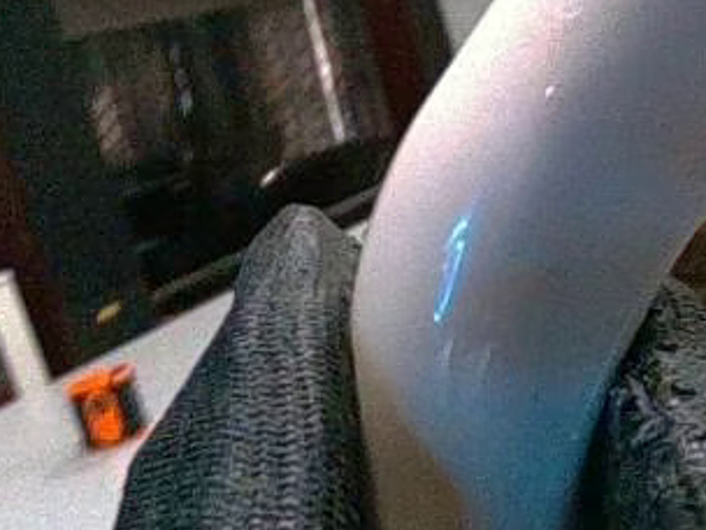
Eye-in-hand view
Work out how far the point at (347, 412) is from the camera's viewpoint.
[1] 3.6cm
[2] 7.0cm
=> [2] 7.0cm
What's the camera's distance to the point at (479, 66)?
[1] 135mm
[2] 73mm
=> [2] 73mm
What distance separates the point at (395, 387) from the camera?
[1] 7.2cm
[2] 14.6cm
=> [1] 7.2cm
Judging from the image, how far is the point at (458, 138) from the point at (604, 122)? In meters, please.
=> 0.011m.
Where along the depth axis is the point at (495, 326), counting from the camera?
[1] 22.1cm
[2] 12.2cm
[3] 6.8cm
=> [3] 6.8cm
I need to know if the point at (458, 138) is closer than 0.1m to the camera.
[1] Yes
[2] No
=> [1] Yes
